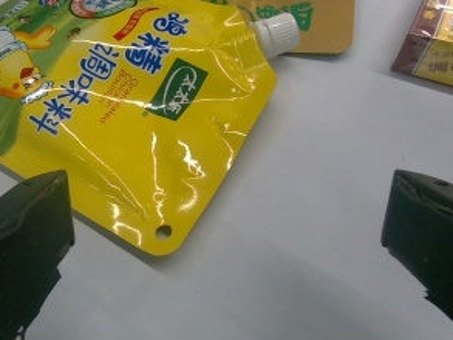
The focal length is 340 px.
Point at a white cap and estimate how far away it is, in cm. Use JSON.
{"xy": [275, 28], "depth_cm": 18.2}
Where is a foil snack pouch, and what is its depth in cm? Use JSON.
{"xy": [105, 82], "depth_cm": 17.5}
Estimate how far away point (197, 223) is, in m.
0.145
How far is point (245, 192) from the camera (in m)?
0.151
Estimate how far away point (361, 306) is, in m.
0.122
